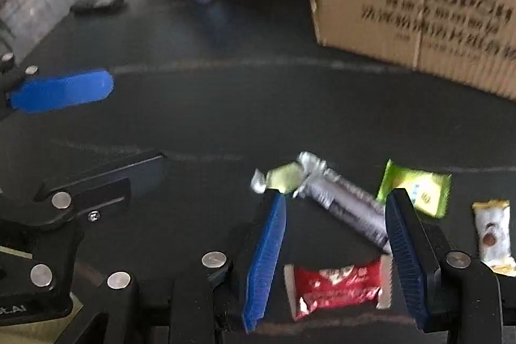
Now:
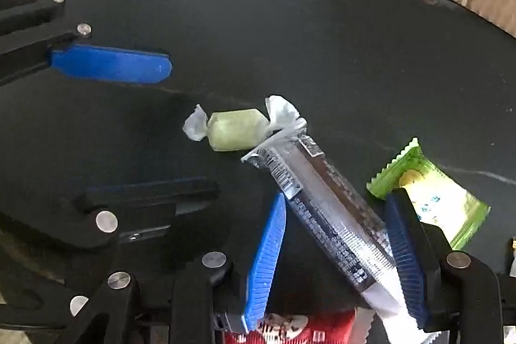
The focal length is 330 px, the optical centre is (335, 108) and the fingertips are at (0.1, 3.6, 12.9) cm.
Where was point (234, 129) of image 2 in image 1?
[285, 178]
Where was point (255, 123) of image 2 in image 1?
[295, 171]
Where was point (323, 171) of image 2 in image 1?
[343, 187]
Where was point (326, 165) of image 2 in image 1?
[343, 184]
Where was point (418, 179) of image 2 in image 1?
[404, 179]
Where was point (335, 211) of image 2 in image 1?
[355, 205]
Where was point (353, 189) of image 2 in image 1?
[364, 191]
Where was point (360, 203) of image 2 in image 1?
[370, 198]
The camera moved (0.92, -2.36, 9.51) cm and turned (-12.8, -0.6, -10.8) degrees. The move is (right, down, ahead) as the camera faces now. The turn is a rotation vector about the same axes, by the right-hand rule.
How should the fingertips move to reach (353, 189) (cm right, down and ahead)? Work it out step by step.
In image 1: (364, 191)
Lens distortion: small
Corrected for the turn = (364, 191) rotated by (12.8, 0.6, 10.8) degrees = (358, 120)
Parallax in y = 120 − 189 = -69 px
Pixels from centre = 120 − 108 = 12 px
Depth = (focal length × move down − pixels from centre × move ahead) / parallax = (330 × (-2.36) − 12 × 9.51) / (-69) = (-778.8 − 114.12) / (-69) = -892.92 / (-69) = 12.9 cm
Right of the camera = (x − centre x) × depth / focal length = (353 − 335) × 12.9 / 330 = 0.7 cm
Down from the camera = (y − centre y) × depth / focal length = (189 − 108) × 12.9 / 330 = 3.2 cm
From the fingertips = (right, down, depth) − fingertips = (0.7, 3.2, 12.9) − (0.1, 3.6, 12.9) = (0.6, -0.4, 0.0) cm
Would the fingertips close on that exact spot? yes
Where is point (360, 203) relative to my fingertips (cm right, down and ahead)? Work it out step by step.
In image 1: (370, 198)
Lens distortion: small
Corrected for the turn = (370, 198) rotated by (12.8, 0.6, 10.8) degrees = (362, 128)
Parallax in y = 128 − 203 = -75 px
Pixels from centre = 128 − 108 = 20 px
Depth = (focal length × move down − pixels from centre × move ahead) / parallax = (330 × (-2.36) − 20 × 9.51) / (-75) = (-778.8 − 190.2) / (-75) = -969 / (-75) = 12.9 cm
Right of the camera = (x − centre x) × depth / focal length = (360 − 335) × 12.9 / 330 = 1.0 cm
Down from the camera = (y − centre y) × depth / focal length = (203 − 108) × 12.9 / 330 = 3.7 cm
From the fingertips = (right, down, depth) − fingertips = (1.0, 3.7, 12.9) − (0.1, 3.6, 12.9) = (0.9, 0.1, 0.0) cm
Would the fingertips close on that exact spot? yes
